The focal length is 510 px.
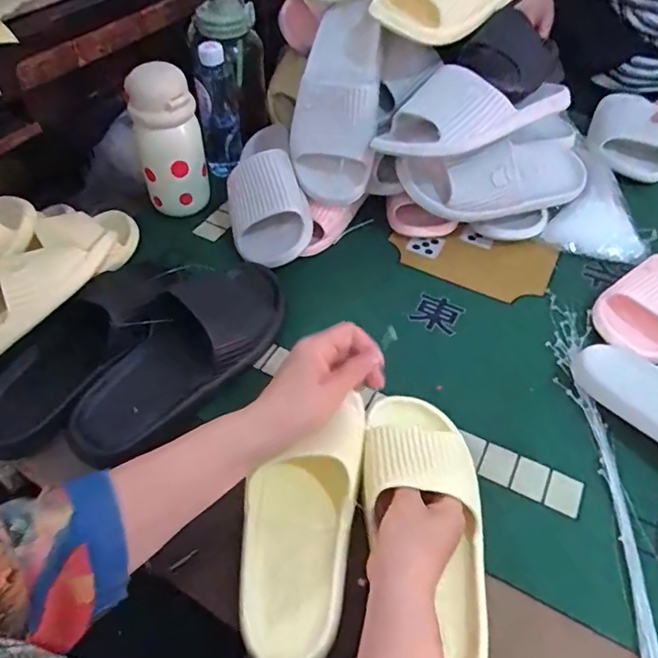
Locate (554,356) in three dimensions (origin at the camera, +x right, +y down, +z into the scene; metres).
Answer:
(0.251, 0.032, 0.583)

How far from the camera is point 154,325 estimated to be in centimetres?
53.1

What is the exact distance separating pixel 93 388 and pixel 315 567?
0.938 ft

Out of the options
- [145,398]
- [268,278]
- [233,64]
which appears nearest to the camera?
[145,398]

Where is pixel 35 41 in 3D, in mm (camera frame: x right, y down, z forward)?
(-324, -315, 560)

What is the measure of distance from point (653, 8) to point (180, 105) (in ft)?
2.88

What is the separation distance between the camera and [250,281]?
0.60 meters

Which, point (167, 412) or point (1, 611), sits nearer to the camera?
point (1, 611)

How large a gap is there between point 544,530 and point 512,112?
0.47 m

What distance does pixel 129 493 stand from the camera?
360 millimetres

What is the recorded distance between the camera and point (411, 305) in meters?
0.63

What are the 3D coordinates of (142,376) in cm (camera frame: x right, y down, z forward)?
(-19.2, 4.9, 51.7)

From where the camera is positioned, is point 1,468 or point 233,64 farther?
point 233,64

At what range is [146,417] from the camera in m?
0.50

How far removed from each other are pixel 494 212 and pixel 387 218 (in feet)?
0.46

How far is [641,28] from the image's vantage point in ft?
3.19

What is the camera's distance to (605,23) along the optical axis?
3.478 feet

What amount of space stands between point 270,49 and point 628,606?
968 mm

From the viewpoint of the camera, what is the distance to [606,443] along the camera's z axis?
51.5 cm

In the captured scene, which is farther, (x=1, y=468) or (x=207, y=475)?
(x=1, y=468)

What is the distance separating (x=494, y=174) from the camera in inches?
25.66

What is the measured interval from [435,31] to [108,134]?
478 mm

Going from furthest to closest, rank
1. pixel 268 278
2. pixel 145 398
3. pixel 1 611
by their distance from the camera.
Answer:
1. pixel 268 278
2. pixel 145 398
3. pixel 1 611
